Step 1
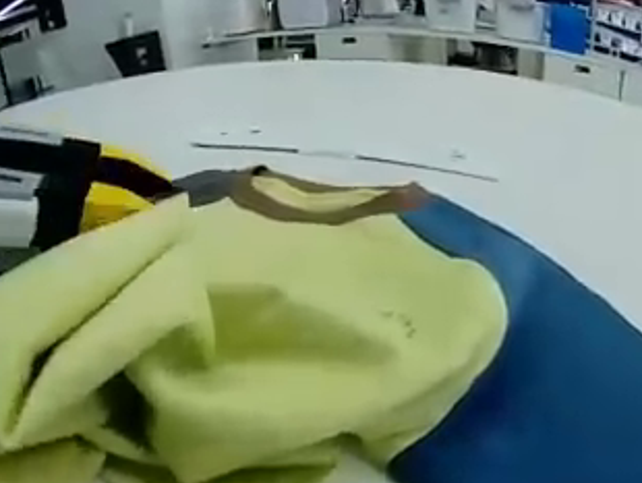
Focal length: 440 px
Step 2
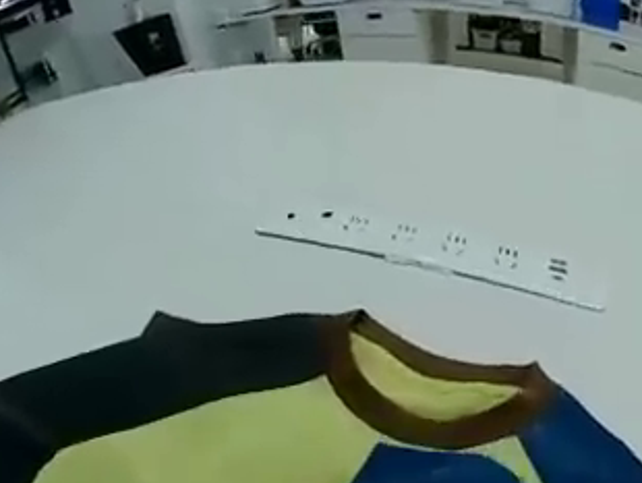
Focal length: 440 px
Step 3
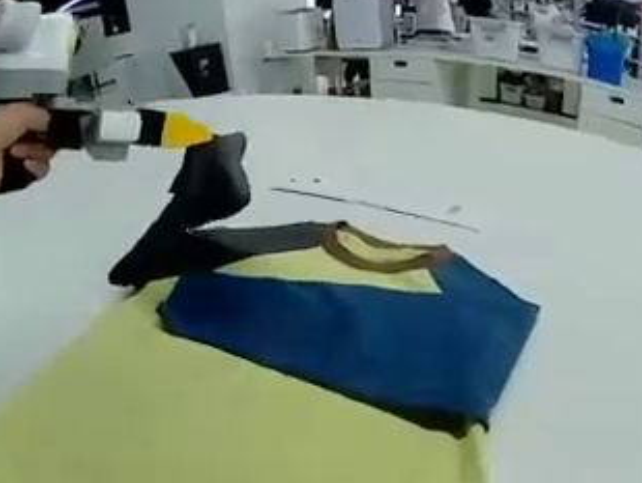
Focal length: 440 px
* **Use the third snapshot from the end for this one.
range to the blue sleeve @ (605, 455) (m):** 0.11
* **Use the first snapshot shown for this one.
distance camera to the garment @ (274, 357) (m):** 0.13
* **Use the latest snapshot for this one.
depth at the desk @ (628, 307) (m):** 0.34
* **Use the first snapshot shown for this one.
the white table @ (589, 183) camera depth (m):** 0.32
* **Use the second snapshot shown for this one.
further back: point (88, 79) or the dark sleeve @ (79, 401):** point (88, 79)
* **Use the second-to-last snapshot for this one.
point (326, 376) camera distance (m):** 0.25
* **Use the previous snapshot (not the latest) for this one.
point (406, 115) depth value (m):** 0.59
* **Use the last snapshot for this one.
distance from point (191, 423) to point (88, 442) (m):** 0.08
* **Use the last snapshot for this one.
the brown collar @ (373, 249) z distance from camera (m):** 0.44
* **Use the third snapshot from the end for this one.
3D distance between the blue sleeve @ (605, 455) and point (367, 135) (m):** 0.35
